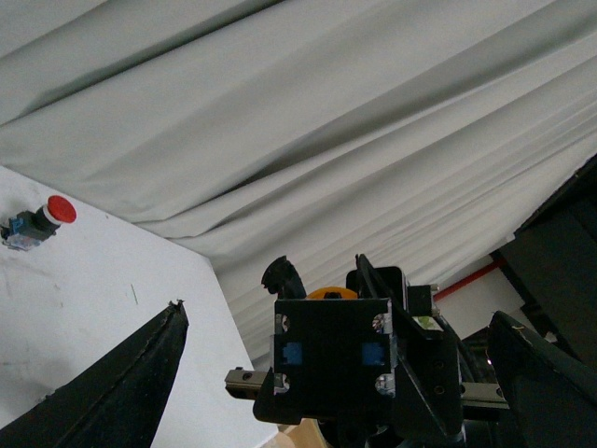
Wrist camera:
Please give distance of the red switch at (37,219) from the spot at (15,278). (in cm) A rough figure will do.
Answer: Approximately 7 centimeters.
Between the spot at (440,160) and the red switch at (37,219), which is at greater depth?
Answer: The spot at (440,160) is the more distant one.
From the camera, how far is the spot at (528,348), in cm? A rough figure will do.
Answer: Close to 8 centimeters.
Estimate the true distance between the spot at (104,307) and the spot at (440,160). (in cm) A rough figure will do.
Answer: Approximately 88 centimeters.
